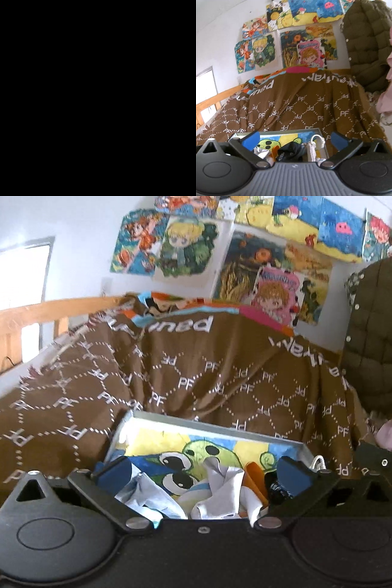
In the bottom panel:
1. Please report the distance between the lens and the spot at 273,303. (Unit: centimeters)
96.9 cm, roughly.
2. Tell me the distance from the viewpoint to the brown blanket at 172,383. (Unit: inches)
It's roughly 19.8 in from the lens.
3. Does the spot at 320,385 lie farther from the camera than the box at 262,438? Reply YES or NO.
YES
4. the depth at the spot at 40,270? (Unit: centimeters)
Maybe 103.9 cm.
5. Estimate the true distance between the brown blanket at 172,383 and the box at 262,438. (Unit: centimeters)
The distance is about 22.8 cm.
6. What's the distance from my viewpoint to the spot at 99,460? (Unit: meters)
Its depth is about 0.272 m.
